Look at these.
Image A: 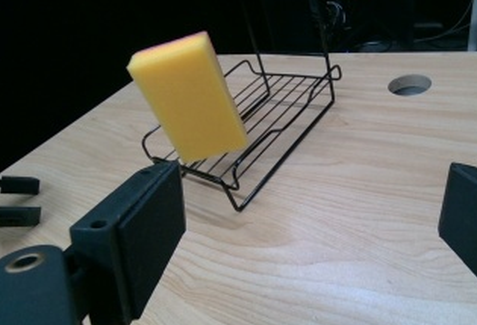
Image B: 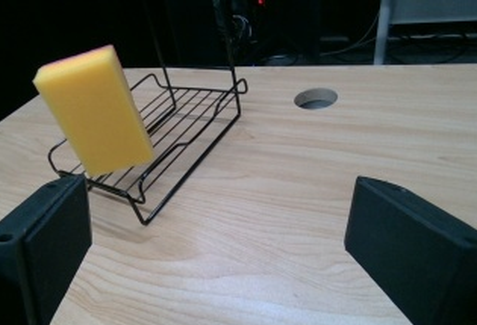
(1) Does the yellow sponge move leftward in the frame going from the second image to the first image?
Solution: No
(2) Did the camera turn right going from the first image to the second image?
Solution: Yes
